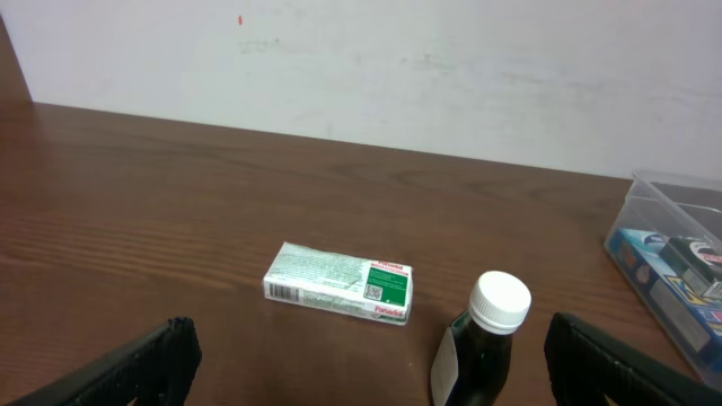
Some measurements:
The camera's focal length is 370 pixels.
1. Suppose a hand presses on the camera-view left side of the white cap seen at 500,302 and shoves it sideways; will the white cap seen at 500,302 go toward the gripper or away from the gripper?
away from the gripper
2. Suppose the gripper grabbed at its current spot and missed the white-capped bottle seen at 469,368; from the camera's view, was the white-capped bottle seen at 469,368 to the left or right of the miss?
right
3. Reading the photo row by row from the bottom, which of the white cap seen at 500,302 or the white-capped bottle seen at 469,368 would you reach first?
the white-capped bottle
